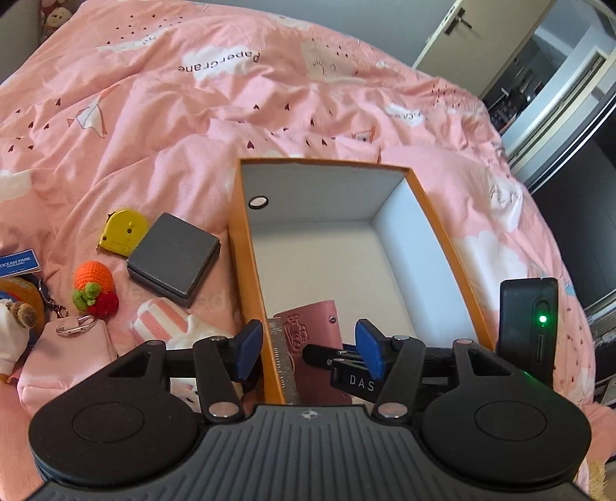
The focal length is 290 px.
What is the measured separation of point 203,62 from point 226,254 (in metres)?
0.405

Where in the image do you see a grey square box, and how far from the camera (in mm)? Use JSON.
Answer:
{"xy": [174, 258], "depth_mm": 243}

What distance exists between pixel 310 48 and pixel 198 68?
306 mm

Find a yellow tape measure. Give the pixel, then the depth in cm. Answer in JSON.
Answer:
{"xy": [123, 230], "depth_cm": 24.5}

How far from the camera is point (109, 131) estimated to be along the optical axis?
0.297m

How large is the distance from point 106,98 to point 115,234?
0.835 ft

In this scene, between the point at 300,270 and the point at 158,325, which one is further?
the point at 300,270

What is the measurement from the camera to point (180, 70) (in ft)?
1.353

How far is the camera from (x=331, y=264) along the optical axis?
346mm

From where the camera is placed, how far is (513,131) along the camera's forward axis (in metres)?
1.701

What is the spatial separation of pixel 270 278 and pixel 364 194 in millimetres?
150

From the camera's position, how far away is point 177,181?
11.65 inches

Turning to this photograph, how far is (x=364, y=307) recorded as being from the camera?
1.088 ft

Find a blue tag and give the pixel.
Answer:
(17, 264)

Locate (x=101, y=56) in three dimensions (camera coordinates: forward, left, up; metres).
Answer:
(0.342, 0.402, 0.398)

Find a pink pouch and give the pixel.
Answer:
(66,353)

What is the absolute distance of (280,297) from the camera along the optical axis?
0.306m

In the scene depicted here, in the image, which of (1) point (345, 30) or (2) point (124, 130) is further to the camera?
(1) point (345, 30)

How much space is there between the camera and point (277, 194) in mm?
302

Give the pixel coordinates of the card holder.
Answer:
[312, 335]

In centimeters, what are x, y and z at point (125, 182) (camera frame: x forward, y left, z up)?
(26.8, 20.4, 8.7)

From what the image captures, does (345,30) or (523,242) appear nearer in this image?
(523,242)

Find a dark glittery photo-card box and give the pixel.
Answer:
[280, 358]
